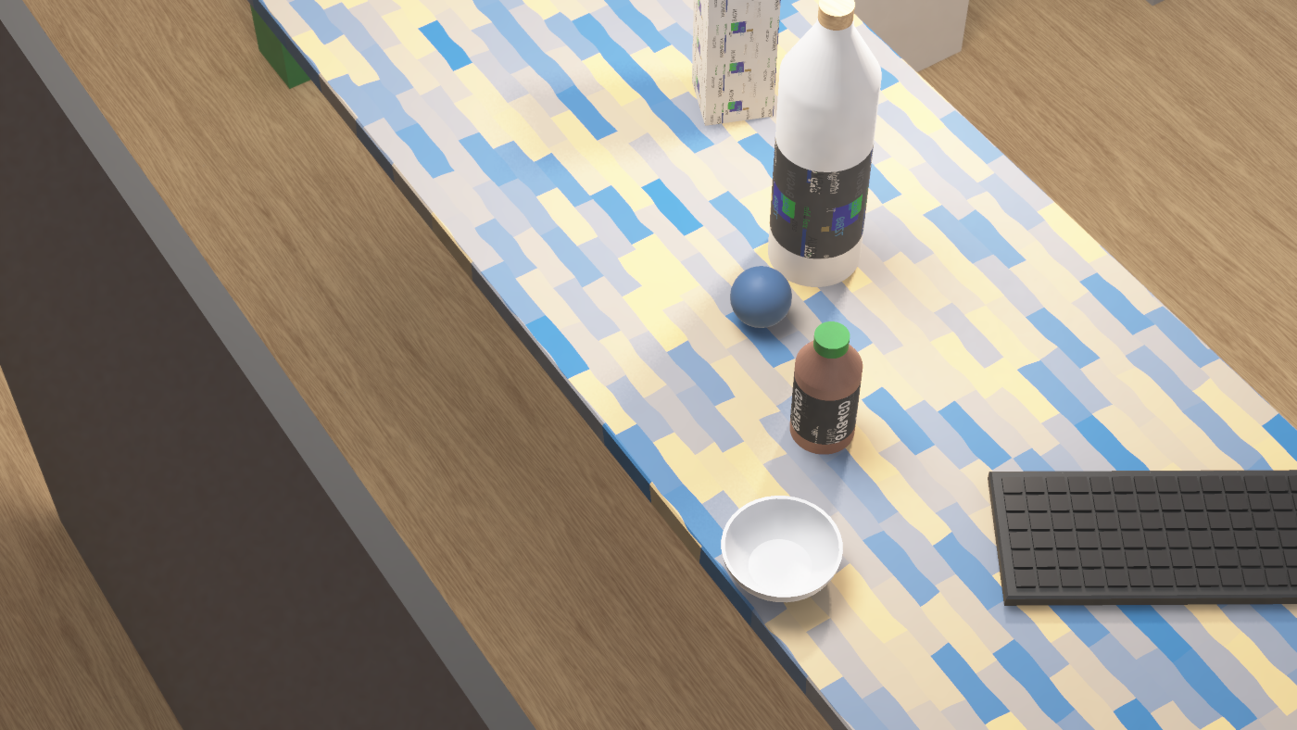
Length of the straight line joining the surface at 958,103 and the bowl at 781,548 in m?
~1.70 m
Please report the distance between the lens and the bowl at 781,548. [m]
~1.79 m
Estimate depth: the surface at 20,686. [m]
~2.69 m
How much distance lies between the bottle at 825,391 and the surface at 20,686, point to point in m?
~1.37 m
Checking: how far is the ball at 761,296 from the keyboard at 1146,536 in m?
~0.40 m
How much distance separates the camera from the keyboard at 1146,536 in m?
~1.78 m
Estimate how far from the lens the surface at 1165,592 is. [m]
~1.75 m
